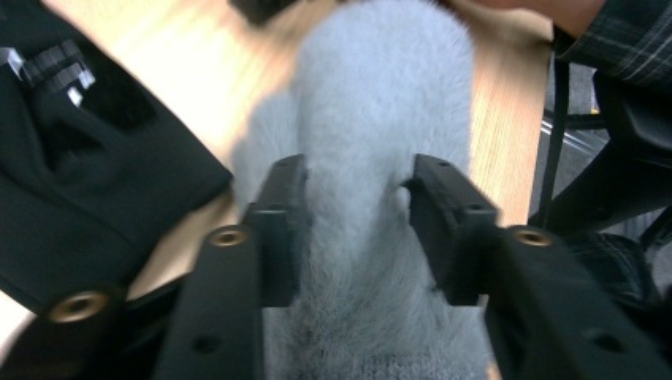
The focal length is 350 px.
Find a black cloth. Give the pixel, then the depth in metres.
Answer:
[70, 181], 0.144 metres

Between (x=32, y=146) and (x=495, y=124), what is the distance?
0.826ft

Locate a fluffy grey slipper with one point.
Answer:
(381, 119)

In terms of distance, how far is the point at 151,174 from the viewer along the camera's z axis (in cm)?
15.3

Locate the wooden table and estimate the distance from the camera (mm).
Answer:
[190,48], 201 mm

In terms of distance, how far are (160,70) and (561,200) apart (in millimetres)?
397

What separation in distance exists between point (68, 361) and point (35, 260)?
11.5 centimetres

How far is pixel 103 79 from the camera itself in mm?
171

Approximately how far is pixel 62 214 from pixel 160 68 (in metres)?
0.095

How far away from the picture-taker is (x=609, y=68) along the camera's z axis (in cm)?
22.2

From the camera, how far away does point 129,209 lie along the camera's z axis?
0.145 metres

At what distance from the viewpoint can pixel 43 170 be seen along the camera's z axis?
14.2cm

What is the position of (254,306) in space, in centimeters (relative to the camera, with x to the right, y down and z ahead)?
(-1.3, 1.9, 5.6)

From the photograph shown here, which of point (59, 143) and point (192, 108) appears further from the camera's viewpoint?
point (192, 108)

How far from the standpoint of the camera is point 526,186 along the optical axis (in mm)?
215

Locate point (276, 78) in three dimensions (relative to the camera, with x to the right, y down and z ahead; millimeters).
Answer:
(-36, -67, 206)

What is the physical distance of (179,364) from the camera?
0.046 metres

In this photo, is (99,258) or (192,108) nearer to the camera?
(99,258)

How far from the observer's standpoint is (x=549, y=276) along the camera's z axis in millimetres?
63

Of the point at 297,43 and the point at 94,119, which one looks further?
the point at 297,43
